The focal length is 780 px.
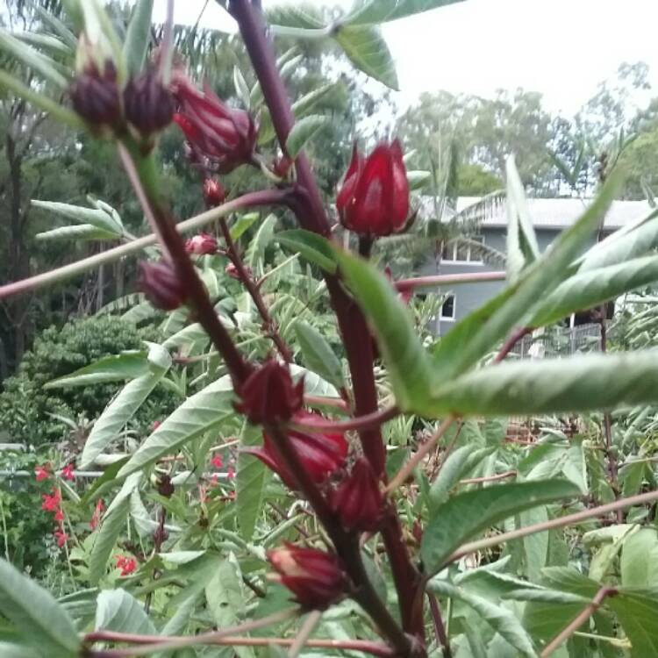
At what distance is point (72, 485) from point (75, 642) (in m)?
2.09

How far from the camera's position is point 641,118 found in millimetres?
14359

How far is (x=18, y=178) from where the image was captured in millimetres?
7758

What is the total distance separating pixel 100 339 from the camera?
18.3 ft

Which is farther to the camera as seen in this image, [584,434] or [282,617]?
[584,434]

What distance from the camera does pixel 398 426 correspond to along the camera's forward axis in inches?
35.6

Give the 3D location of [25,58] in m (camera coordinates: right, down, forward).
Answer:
(-0.09, -0.08, 0.24)

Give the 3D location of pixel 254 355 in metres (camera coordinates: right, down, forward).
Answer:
(-0.07, 0.03, 0.74)

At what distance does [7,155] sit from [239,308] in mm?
7740

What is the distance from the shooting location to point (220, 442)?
1059mm

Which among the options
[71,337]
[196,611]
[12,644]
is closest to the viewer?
[12,644]

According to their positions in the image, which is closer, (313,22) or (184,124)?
(184,124)

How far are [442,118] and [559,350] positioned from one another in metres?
14.6

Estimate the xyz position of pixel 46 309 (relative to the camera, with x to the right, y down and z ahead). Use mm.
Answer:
(-3022, -212, 8320)

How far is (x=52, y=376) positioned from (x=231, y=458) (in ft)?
15.2

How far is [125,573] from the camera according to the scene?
1.33 meters

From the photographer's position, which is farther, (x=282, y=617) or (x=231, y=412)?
(x=231, y=412)

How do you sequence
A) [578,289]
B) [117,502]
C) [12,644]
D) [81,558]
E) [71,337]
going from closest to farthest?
[578,289] → [12,644] → [117,502] → [81,558] → [71,337]

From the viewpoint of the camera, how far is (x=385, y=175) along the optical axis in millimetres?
317

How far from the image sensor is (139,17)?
274 millimetres

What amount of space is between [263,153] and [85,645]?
0.71 feet

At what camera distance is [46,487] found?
264cm

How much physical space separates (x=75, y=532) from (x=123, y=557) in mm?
637
